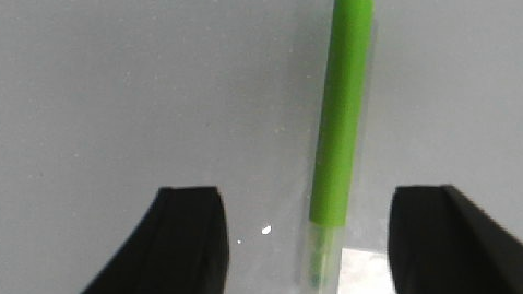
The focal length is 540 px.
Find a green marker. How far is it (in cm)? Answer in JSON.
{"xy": [353, 14], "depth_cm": 20.7}
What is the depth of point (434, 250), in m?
0.091
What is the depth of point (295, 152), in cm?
22.5
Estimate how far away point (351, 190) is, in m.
0.224
